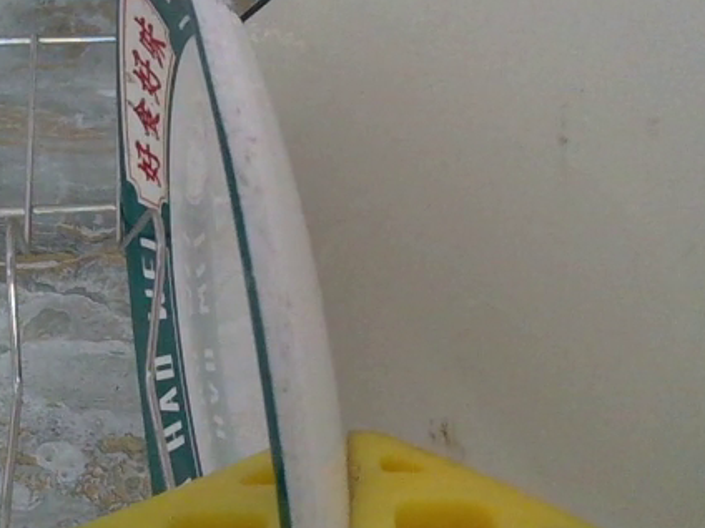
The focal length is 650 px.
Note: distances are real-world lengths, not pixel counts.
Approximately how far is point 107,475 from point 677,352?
0.195 m

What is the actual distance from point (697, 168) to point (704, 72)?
13mm

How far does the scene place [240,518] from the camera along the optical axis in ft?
0.235

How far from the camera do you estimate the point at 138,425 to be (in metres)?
0.229

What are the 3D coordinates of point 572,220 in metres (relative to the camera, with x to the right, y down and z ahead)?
(0.035, -0.007, 0.106)

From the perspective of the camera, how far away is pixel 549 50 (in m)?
0.107

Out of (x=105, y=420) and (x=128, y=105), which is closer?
(x=128, y=105)

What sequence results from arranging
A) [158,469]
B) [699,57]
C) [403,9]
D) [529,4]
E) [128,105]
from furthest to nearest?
[158,469] → [128,105] → [403,9] → [529,4] → [699,57]

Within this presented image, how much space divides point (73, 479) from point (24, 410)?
29 mm

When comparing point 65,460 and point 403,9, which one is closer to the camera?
point 403,9

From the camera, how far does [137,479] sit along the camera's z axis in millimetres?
226

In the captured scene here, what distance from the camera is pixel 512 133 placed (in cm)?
11.4

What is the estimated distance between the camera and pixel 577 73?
0.103m

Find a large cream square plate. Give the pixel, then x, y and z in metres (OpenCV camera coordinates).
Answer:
(584, 158), at (0.036, -0.017, 0.103)

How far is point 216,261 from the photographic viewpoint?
16.3cm

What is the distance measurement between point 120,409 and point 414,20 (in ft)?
0.554

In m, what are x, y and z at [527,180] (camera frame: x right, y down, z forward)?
(0.030, -0.015, 0.112)

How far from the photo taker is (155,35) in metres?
0.139

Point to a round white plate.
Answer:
[236, 208]
